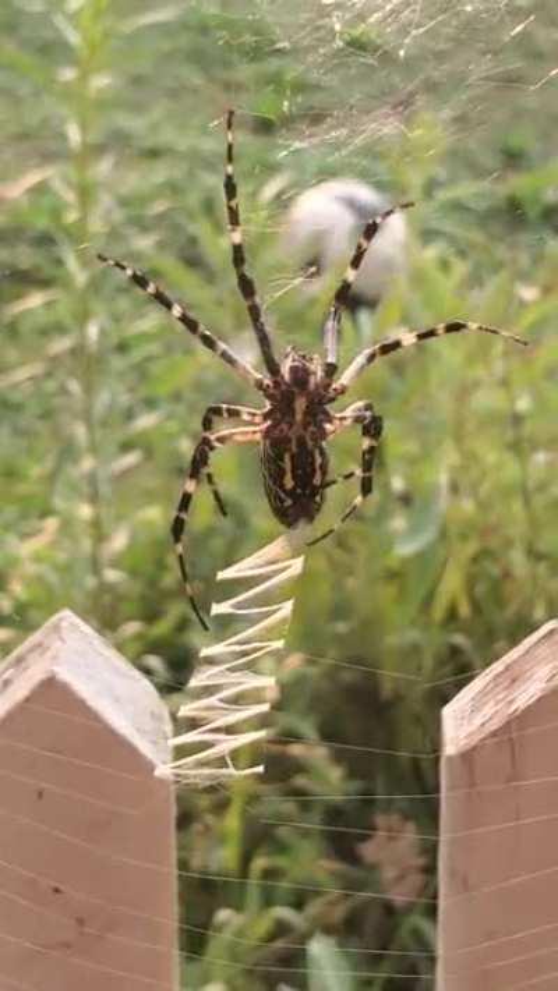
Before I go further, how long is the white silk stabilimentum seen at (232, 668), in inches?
That's around 1.5 inches.

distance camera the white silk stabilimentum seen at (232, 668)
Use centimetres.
Around 39.5 centimetres.

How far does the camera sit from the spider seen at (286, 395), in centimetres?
Its depth is about 36.5 centimetres.

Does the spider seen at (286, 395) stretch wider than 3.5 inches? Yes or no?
No.

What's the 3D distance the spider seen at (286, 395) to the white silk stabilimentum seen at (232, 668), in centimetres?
Looks like 4.9 centimetres.

